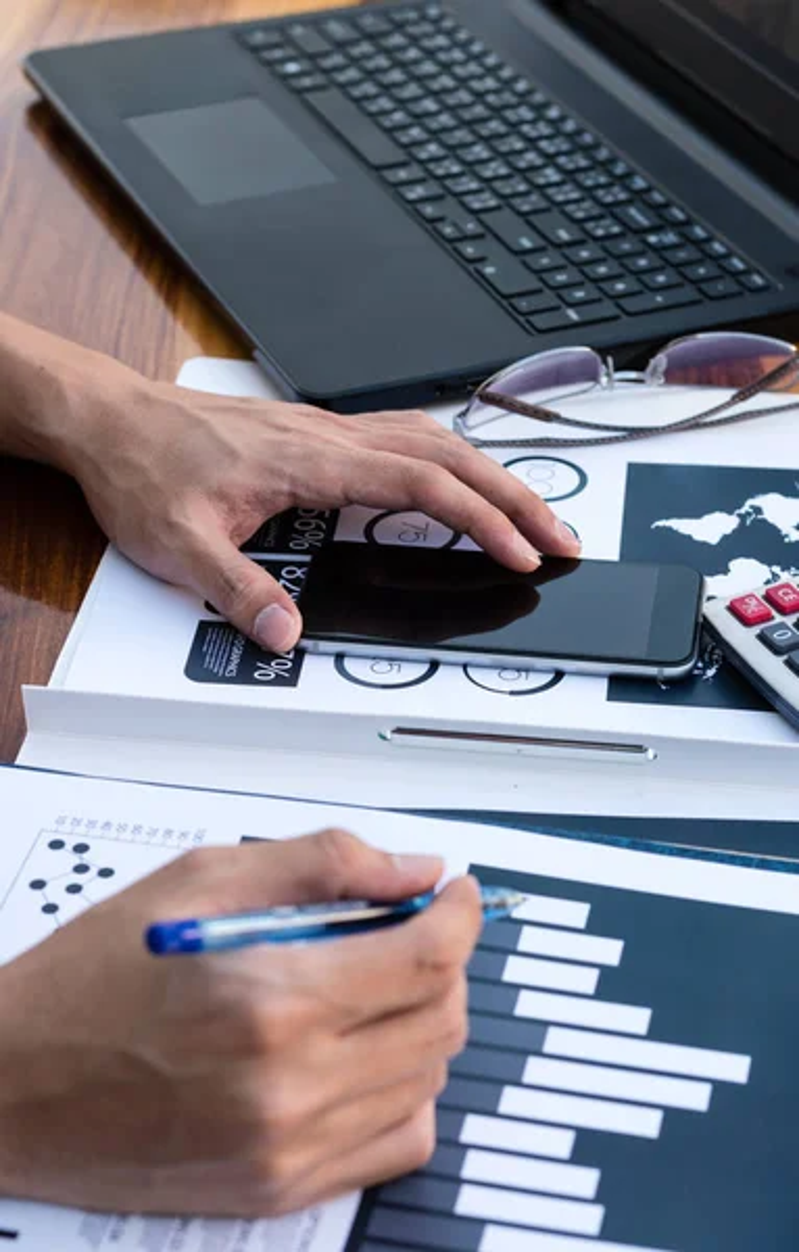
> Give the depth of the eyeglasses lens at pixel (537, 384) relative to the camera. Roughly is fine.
That's 104cm.
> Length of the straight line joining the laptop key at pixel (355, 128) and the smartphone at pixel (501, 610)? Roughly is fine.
It comes to 38cm.
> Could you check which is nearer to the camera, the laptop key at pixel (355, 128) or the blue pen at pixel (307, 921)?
The blue pen, I think.
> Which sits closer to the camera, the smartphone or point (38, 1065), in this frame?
Point (38, 1065).
